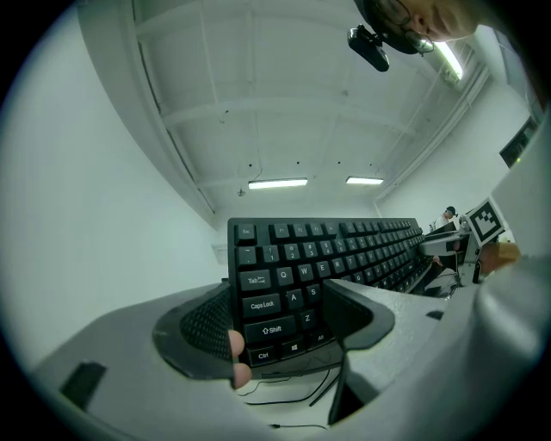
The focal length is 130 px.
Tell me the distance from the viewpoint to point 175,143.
Approximately 1.8 meters
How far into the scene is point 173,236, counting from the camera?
Approximately 1.5 meters
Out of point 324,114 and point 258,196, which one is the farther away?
Point 258,196
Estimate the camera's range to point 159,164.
Approximately 1.5 meters
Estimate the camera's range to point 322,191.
Approximately 3.7 meters
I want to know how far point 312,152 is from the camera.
Approximately 2.6 meters
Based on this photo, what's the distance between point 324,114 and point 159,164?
Approximately 2.9 meters
